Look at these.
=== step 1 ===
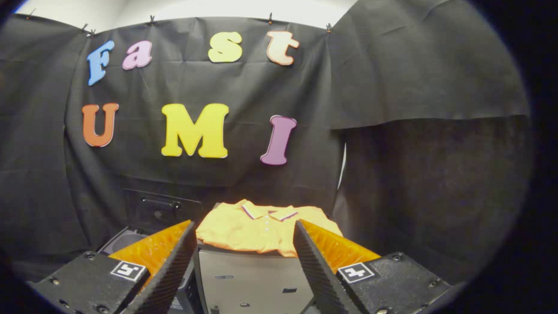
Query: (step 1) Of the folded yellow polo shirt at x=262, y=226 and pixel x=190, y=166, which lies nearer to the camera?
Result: The folded yellow polo shirt at x=262, y=226.
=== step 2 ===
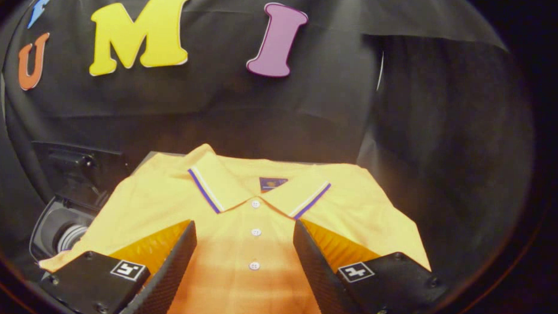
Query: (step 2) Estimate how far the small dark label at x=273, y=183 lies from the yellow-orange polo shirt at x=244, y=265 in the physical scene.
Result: 12.2 centimetres.
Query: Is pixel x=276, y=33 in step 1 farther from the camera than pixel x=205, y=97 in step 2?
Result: Yes.
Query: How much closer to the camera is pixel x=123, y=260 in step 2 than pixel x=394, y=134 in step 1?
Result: 56.1 centimetres.
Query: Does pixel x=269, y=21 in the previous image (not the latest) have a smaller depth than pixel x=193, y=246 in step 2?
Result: No.
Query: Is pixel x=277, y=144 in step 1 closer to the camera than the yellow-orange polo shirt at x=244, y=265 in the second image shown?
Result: No.
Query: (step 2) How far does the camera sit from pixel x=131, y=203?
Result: 16.0 centimetres.
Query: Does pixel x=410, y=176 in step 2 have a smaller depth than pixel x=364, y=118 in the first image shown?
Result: Yes.
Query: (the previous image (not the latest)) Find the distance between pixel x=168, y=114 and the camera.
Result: 86.0 centimetres.
